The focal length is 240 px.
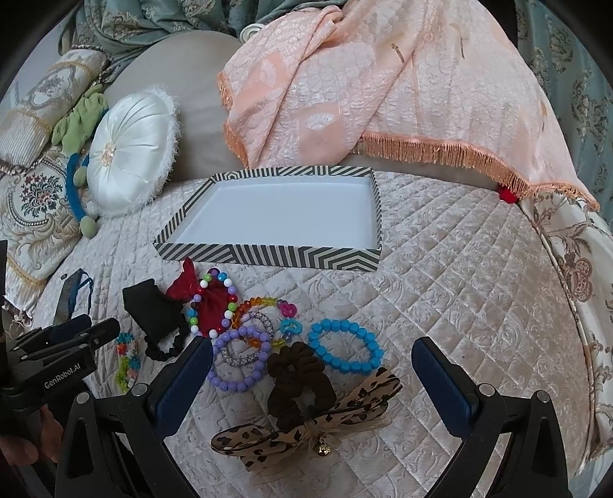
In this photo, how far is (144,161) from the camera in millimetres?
431

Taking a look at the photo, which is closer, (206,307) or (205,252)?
(206,307)

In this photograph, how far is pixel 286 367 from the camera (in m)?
0.186

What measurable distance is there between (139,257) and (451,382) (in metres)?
0.469

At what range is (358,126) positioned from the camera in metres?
0.392

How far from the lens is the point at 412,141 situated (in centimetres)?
38.8

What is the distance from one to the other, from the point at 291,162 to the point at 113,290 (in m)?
0.437

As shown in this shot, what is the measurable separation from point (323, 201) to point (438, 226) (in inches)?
7.64

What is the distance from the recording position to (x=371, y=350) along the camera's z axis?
0.204m

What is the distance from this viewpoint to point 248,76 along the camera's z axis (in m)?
0.387

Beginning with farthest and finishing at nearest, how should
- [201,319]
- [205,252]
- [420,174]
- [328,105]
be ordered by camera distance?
[420,174] > [328,105] > [205,252] > [201,319]

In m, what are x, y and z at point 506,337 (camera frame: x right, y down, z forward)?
(0.222, 0.074, 0.189)

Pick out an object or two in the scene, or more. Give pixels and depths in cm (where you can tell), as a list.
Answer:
- amber beads (253, 307): 25.6 cm
- leopard bow (307, 429): 14.7 cm
- purple bead bracelet (240, 360)
- blue bead bracelet (345, 345)
- quilted bedspread (460, 287): 24.6 cm
- striped tray (268, 261): 29.2 cm

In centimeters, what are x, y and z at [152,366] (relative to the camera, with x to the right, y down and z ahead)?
(-17.5, 10.7, 20.9)

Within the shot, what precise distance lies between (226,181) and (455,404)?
1.707 ft

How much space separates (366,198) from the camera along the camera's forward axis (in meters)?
0.388

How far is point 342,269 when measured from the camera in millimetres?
283

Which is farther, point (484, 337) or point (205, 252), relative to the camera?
point (205, 252)
